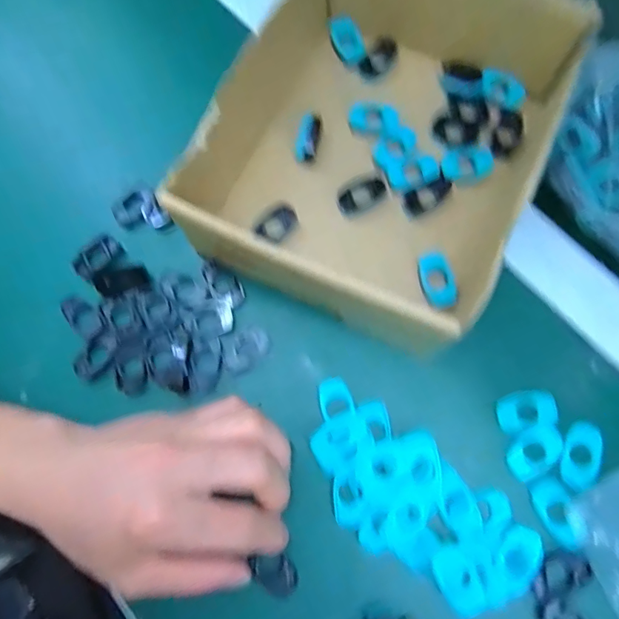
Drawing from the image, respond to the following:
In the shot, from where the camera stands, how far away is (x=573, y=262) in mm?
294

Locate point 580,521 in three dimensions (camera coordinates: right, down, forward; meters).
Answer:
(0.145, 0.113, 0.248)

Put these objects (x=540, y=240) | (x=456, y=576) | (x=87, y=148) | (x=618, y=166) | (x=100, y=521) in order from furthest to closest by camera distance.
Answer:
(x=87, y=148) > (x=540, y=240) > (x=618, y=166) > (x=456, y=576) > (x=100, y=521)

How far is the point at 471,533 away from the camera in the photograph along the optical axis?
0.809 ft

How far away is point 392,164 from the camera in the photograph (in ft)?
0.998

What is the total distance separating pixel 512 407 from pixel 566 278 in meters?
0.090

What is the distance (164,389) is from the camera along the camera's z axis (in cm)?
27.8

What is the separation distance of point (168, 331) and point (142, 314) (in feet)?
0.067

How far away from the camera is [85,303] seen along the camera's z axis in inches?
11.53

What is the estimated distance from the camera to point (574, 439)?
0.261 m

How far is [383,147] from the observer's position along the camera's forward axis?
30.7 centimetres

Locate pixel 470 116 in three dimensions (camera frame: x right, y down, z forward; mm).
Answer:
(109, -131, 315)

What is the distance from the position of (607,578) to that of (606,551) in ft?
0.042

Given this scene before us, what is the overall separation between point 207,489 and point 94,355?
0.396 ft

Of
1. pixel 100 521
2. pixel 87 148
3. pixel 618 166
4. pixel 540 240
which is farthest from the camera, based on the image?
pixel 87 148

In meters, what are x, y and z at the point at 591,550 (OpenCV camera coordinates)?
(0.147, 0.126, 0.243)

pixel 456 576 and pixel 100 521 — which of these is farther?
pixel 456 576

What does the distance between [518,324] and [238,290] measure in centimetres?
17.2

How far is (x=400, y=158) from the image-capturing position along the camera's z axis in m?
0.306

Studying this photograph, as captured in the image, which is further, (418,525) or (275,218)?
(275,218)

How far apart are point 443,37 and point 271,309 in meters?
0.223

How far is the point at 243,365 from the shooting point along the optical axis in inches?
11.05

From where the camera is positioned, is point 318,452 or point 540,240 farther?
point 540,240
